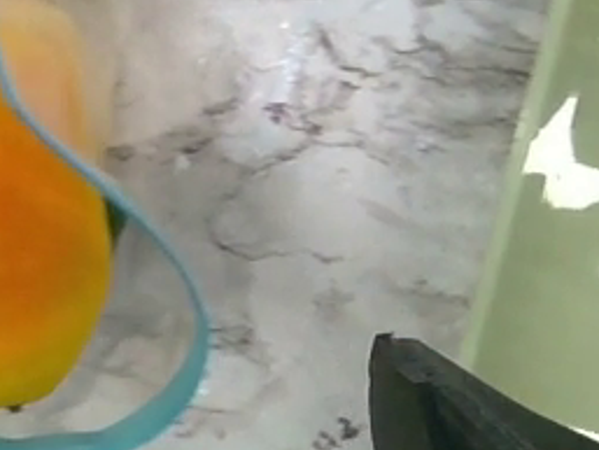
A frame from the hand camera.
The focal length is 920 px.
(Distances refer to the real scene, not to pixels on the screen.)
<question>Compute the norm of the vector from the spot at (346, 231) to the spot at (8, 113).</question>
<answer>It comes to 17.5 cm.</answer>
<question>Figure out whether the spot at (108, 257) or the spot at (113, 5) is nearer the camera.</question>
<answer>The spot at (108, 257) is nearer the lens.</answer>
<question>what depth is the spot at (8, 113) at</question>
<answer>Roughly 24.4 cm.</answer>
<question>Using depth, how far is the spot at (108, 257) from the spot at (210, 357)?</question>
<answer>I get 13.6 cm.</answer>
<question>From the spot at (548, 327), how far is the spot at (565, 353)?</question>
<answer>It's about 1.2 cm.</answer>
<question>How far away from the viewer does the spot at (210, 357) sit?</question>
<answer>The spot at (210, 357) sits about 39.4 cm away.</answer>
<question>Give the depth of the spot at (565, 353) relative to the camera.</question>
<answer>37.1 cm.</answer>
